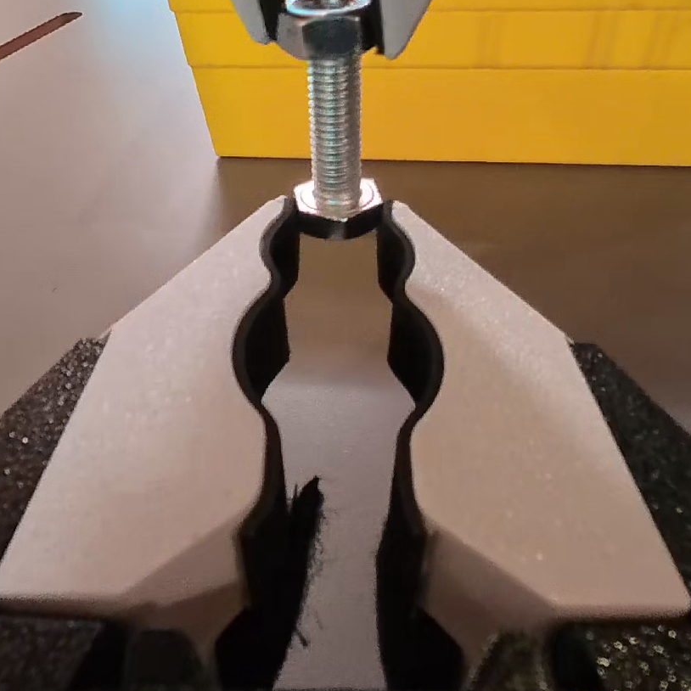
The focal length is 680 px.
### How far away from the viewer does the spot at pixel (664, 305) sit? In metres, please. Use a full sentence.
The estimated depth of the spot at pixel (664, 305) from the camera is 0.256 metres.

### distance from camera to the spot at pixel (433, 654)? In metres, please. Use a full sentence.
The camera is separated from the spot at pixel (433, 654) by 0.171 metres.

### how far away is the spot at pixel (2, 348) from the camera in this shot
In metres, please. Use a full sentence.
The scene depth at the spot at pixel (2, 348) is 0.250 metres.

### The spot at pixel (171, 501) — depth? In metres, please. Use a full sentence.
Relative to the camera, the spot at pixel (171, 501) sits at a depth of 0.074 metres.

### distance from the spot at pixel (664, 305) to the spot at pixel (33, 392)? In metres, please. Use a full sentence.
In the real scene, the spot at pixel (664, 305) and the spot at pixel (33, 392) are separated by 0.232 metres, point to point.

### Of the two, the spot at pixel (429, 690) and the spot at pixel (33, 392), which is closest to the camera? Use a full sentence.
Of the spot at pixel (429, 690) and the spot at pixel (33, 392), the one in front from the camera's view is the spot at pixel (33, 392).

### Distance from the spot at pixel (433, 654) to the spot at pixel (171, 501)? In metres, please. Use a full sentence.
The spot at pixel (433, 654) lies at a distance from the spot at pixel (171, 501) of about 0.118 metres.

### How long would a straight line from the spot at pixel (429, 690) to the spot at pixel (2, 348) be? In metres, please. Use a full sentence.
distance from the spot at pixel (429, 690) to the spot at pixel (2, 348) is roughly 0.185 metres

